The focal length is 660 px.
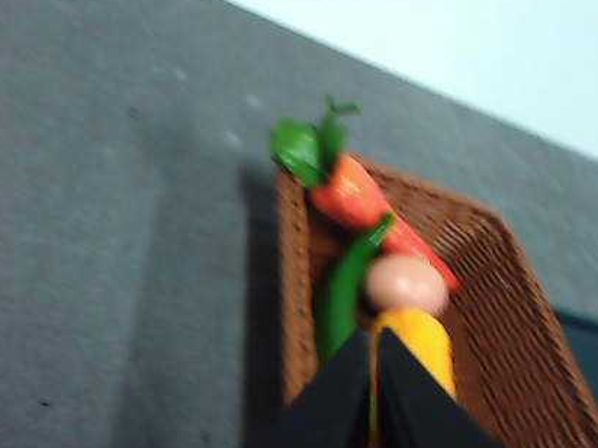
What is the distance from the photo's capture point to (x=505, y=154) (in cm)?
78.4

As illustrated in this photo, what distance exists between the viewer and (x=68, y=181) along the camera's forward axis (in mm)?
432

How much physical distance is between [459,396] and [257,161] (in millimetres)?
243

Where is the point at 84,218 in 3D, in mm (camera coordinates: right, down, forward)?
(-128, -4, 416)

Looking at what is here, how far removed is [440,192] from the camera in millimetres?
491

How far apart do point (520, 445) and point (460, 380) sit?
54 millimetres

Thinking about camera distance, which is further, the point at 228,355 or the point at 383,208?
the point at 383,208

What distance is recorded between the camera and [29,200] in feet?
1.337

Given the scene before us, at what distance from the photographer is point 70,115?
48.1cm

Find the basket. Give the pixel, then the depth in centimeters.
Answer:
(507, 332), 44.4 centimeters

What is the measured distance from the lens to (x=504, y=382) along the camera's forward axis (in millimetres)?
423

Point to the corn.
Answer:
(418, 347)

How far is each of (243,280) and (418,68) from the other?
0.488 meters

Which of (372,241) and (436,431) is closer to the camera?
(436,431)

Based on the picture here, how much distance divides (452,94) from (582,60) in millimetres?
175

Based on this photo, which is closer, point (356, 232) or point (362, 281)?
point (362, 281)

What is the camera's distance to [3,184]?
1.338ft

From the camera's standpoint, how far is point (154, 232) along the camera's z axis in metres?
0.431

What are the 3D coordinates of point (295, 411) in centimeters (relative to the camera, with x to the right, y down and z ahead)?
(0.0, 2.5, 9.2)
